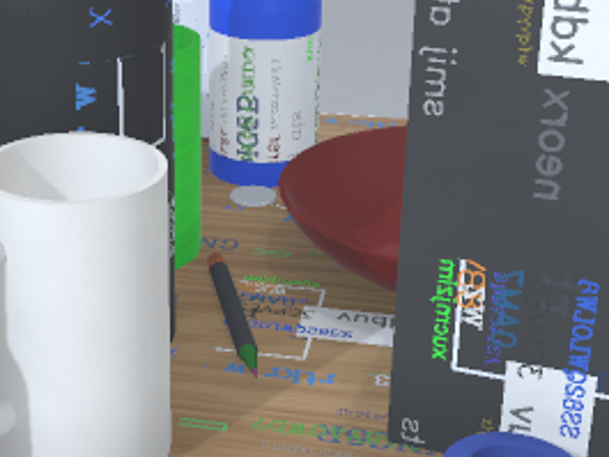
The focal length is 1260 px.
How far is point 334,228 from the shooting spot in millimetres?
624

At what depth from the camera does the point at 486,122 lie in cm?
41.9

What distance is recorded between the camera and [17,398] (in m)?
0.43

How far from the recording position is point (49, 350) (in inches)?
16.38

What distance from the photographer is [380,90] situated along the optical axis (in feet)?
9.39

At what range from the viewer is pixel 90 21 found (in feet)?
1.47

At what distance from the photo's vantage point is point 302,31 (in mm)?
667

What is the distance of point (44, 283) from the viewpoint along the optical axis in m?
0.41
